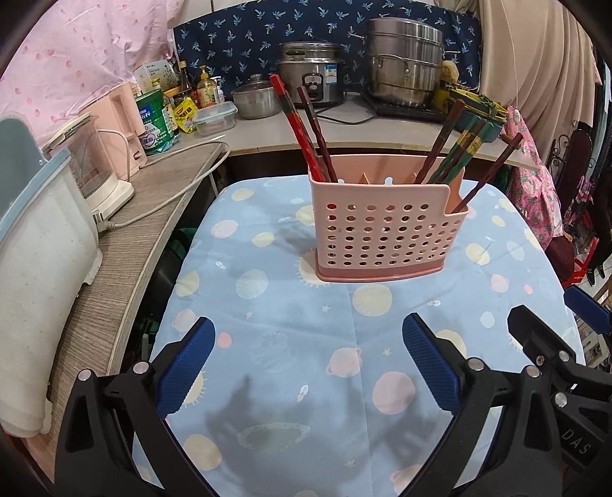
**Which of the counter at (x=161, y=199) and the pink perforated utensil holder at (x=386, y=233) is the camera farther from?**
counter

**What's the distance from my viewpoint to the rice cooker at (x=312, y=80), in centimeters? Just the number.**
64.4

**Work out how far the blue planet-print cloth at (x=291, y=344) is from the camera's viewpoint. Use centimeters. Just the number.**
24.8

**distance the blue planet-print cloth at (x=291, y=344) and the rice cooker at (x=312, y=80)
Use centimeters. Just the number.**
77.7

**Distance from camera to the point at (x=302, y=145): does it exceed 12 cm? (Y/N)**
Y

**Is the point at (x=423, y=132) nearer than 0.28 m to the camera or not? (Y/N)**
N

